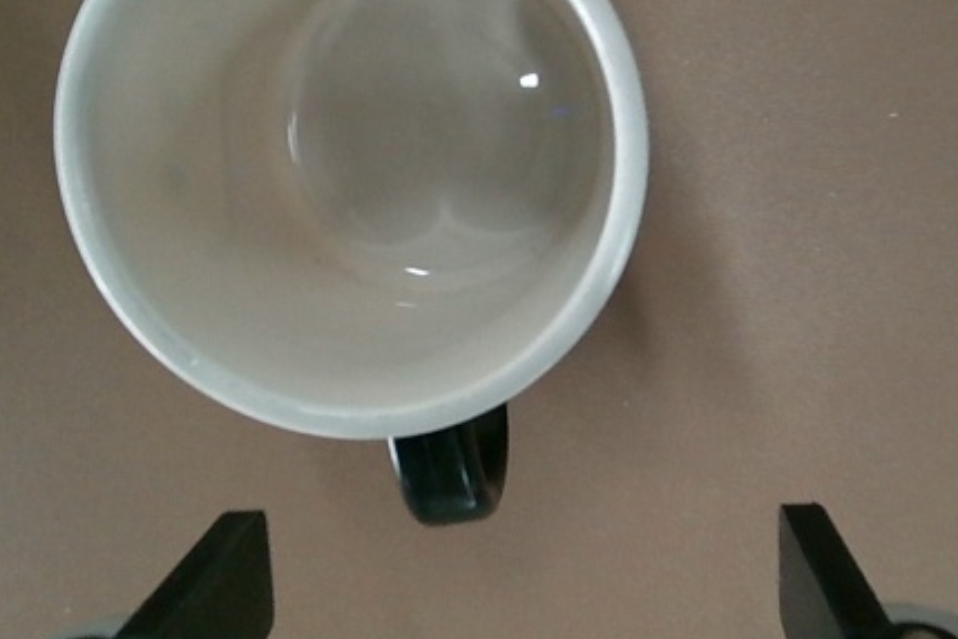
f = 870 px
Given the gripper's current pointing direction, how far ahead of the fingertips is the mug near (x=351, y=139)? 68 millimetres.
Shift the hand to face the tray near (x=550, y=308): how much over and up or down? This photo doesn't show any tray.
